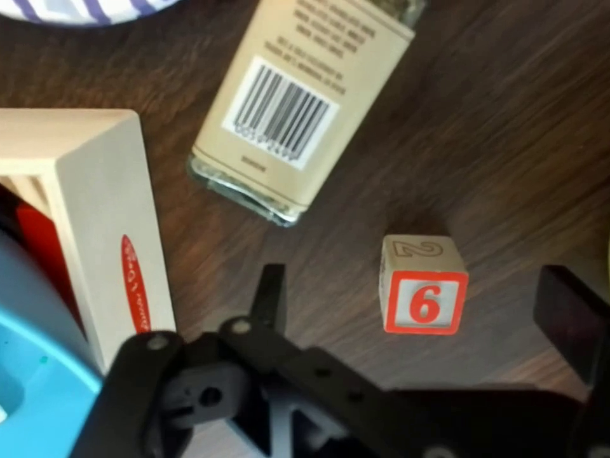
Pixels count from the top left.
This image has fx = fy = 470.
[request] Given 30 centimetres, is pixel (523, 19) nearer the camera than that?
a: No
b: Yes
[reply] b
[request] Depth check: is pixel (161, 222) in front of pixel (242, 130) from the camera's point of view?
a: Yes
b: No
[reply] b
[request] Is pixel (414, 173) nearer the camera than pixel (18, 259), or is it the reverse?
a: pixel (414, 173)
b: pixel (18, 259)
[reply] b
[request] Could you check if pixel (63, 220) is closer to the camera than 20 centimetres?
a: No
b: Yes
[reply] b
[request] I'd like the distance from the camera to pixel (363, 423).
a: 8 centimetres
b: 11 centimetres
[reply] a
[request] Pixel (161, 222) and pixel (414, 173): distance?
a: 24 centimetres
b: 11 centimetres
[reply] b
